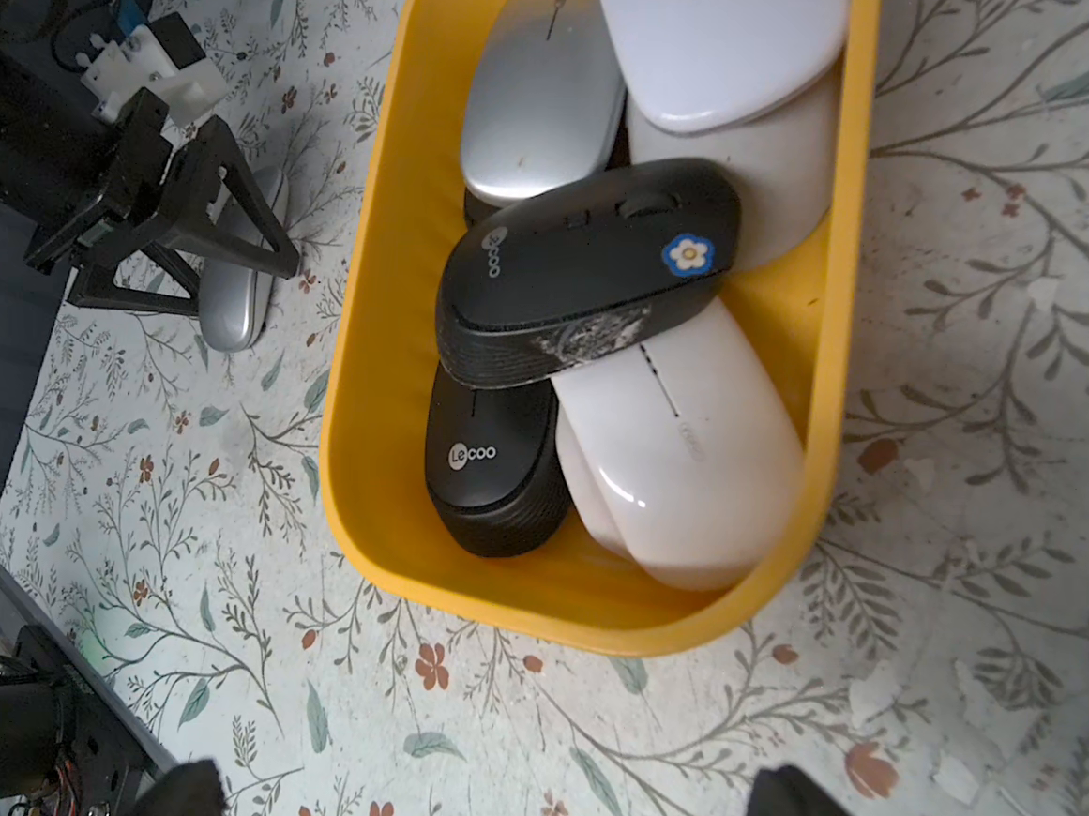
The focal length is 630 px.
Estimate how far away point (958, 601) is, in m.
0.17
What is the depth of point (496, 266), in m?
0.18
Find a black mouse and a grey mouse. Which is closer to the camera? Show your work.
Black mouse: pixel (596, 264), depth ≈ 17.2 cm
Grey mouse: pixel (546, 95), depth ≈ 21.7 cm
Compare the depths: 17.2 < 21.7
Closer to the camera: black mouse
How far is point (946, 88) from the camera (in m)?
0.19
